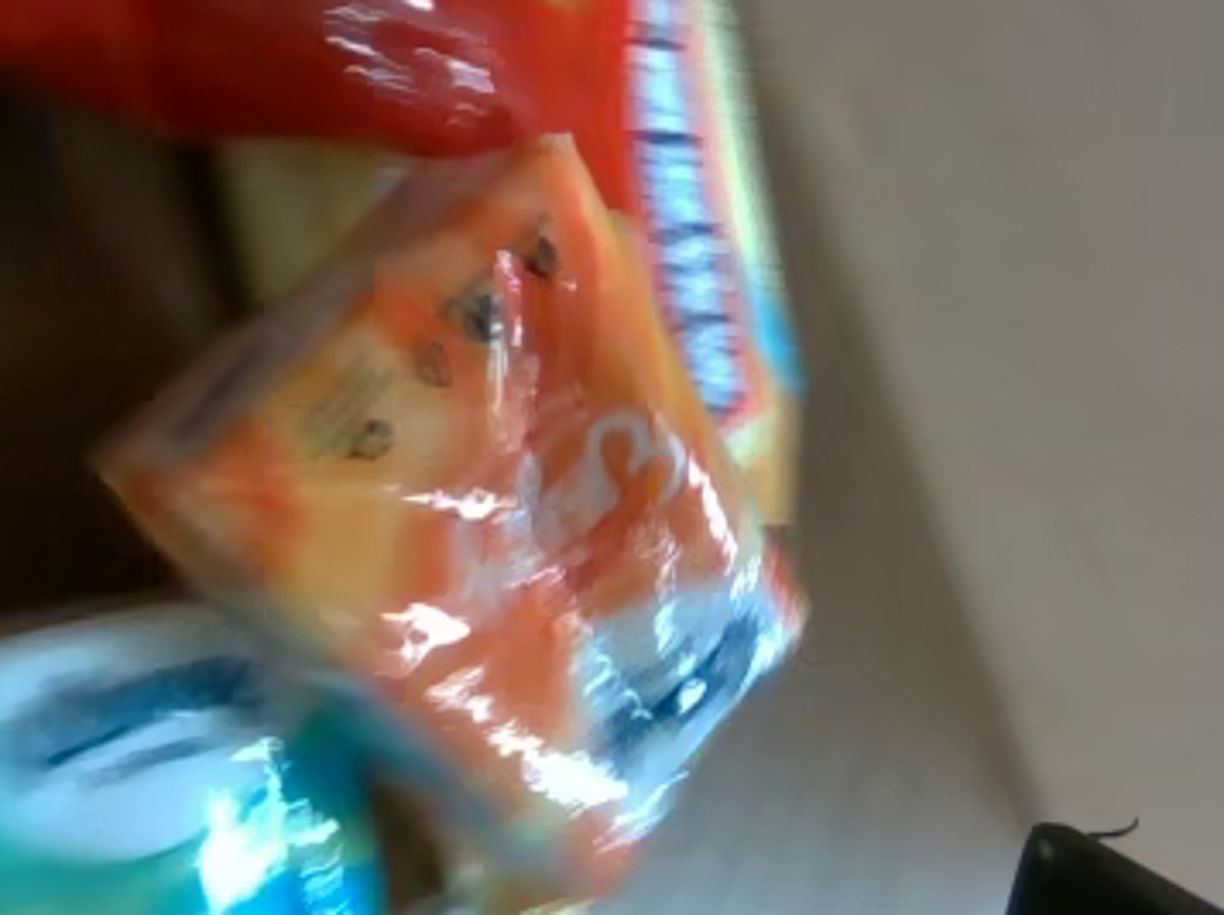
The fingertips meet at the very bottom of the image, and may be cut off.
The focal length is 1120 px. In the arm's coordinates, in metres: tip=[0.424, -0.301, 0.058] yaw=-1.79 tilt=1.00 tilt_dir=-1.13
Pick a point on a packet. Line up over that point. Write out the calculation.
Packet: at (128, 793)
Going straight down, the gripper lands at: (245, 829)
Offset right in the picture ≈ -0.013 m
Offset up in the picture ≈ 0.005 m
Picture right, in the arm's axes = (cos(yaw), sin(yaw)) = (cos(-1.79), sin(-1.79)) = (-0.217, -0.976)
Picture up, in the arm's axes = (-sin(yaw), cos(yaw)) = (0.976, -0.217)
Move = offset right · picture right + offset up · picture up = -0.013 · (-0.217, -0.976) + 0.005 · (0.976, -0.217) = (0.008, 0.012) m
Target = tip + move = (0.424, -0.301) + (0.008, 0.012) = (0.432, -0.289) m
Length of the move = √(0.008² + 0.012²) = 0.014 m
Lined up before moving (within 0.02 m)? 0.014 < 0.02, so yes
